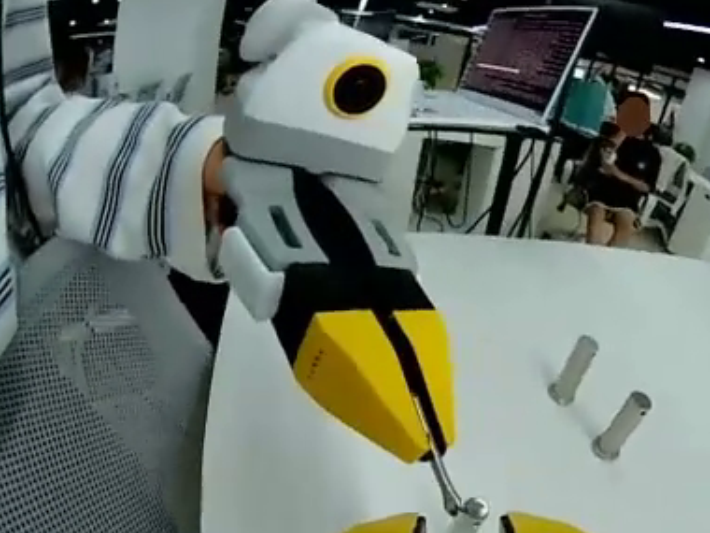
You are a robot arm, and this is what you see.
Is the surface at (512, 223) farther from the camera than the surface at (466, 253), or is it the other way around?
the surface at (512, 223)
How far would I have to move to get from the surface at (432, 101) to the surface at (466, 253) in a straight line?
35.8 cm
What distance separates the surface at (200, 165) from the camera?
19.6 cm
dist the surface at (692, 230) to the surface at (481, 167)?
214.6 cm
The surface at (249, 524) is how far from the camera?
20.4 cm
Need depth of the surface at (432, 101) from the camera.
72.1 cm
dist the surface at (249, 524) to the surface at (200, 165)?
20.9 cm
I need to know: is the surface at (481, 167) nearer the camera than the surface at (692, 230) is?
yes
